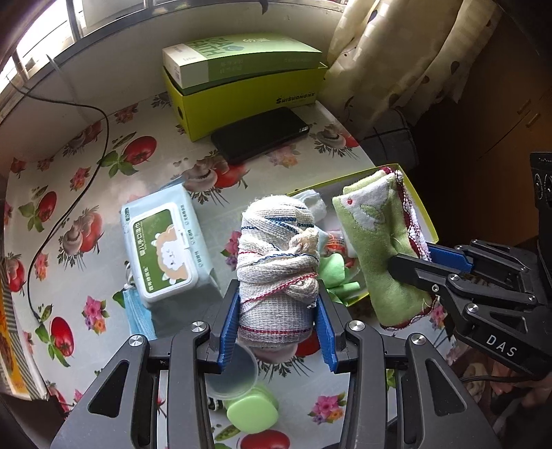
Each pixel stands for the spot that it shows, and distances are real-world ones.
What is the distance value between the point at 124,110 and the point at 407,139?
0.863m

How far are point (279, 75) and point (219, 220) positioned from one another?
25.5 centimetres

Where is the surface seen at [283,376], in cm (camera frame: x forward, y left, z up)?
(22.4, -1.2, -18.3)

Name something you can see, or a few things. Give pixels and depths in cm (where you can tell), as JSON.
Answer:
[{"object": "fruit-print tablecloth", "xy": [86, 180]}, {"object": "blue face mask", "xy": [138, 314], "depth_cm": 19.9}, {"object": "green round container", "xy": [251, 412], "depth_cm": 15.4}, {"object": "towel", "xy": [383, 249], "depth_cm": 12.8}, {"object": "black cable", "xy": [80, 197]}, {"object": "clear lid", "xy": [231, 373]}]

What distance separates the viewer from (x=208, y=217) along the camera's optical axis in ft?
0.914

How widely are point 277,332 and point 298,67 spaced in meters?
0.375

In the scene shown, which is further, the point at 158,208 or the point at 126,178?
the point at 126,178

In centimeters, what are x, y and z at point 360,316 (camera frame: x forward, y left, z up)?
(26.1, -11.9, -11.7)

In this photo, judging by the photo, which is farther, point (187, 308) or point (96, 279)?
point (96, 279)

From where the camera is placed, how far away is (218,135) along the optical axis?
1.039ft

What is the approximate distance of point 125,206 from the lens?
20.8 centimetres

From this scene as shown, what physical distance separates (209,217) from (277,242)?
199mm

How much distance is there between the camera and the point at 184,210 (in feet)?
0.702

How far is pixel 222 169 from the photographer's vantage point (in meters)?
0.306

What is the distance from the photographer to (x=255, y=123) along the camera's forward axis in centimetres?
33.5

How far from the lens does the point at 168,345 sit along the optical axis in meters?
0.068

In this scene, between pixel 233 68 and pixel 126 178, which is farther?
pixel 126 178

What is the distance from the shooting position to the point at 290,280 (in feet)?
0.315
